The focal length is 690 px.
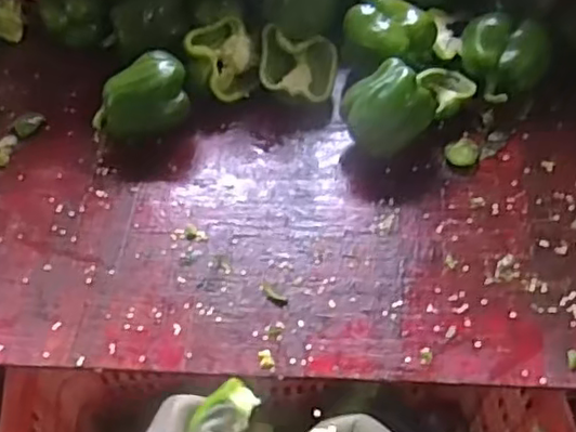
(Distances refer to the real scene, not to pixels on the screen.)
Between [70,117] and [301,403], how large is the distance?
1.414ft

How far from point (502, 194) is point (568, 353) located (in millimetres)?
174

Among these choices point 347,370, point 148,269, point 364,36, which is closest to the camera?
point 347,370

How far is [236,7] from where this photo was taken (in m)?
0.832

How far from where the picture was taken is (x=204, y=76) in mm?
744

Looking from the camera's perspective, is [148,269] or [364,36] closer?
[148,269]

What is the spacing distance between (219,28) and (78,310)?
35.8 cm

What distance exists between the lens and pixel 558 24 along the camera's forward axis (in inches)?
30.22

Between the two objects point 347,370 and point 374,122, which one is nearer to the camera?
point 347,370

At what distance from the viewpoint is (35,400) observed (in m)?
0.660

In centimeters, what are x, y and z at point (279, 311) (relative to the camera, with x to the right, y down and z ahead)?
(-0.8, 8.5, 60.3)

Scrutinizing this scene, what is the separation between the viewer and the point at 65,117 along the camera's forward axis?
769 millimetres

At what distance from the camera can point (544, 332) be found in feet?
1.949

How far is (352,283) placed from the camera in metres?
0.624

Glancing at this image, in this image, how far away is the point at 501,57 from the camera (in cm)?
75.2

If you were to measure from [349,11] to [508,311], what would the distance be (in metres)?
0.367

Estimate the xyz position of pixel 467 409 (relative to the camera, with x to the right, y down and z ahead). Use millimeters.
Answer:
(221, 242, 859)

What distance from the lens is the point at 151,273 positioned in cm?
62.6

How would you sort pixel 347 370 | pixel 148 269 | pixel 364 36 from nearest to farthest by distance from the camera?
1. pixel 347 370
2. pixel 148 269
3. pixel 364 36

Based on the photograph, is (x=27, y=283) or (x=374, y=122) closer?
(x=27, y=283)

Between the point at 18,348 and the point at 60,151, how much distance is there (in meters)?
0.244

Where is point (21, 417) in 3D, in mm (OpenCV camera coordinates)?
(-246, 185, 607)

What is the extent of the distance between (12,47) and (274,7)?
34.5 centimetres
